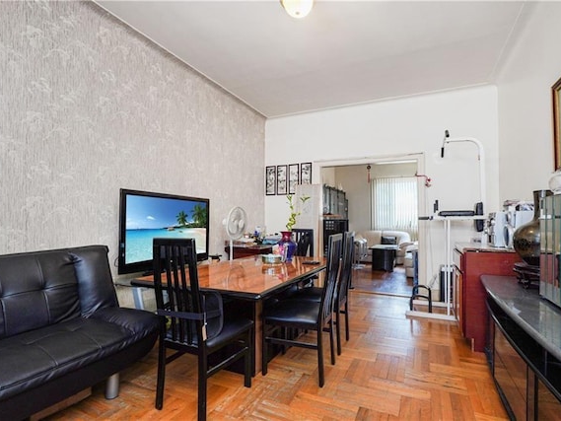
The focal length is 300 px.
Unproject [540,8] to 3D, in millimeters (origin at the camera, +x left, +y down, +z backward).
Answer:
(-2025, -1572, -2309)

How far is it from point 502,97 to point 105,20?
422 cm

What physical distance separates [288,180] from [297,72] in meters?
1.83

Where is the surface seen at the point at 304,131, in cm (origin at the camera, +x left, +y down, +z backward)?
(-39, -129, -492)

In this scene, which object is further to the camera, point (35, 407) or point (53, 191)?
point (53, 191)

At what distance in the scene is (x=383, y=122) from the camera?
435cm

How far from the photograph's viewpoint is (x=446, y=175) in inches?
158

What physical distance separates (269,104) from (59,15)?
2.73 meters

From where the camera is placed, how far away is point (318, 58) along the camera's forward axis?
3225 mm

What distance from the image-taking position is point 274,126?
5155mm

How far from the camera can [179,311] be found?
5.59ft

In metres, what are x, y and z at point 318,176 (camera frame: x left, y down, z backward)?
(-0.61, -0.53, -4.78)

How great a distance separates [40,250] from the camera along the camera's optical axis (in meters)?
2.06

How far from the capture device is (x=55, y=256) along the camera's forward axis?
6.41 ft

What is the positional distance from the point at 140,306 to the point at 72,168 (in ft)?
4.08

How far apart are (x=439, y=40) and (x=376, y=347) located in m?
2.91

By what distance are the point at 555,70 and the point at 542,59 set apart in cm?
32

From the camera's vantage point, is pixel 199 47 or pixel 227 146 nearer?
pixel 199 47

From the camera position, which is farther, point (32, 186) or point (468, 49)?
point (468, 49)

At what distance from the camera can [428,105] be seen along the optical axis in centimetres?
411

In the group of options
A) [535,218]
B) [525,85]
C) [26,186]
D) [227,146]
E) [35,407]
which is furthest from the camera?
[227,146]

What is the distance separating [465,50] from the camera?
306 cm

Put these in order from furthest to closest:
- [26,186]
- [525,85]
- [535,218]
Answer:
[525,85] > [26,186] > [535,218]
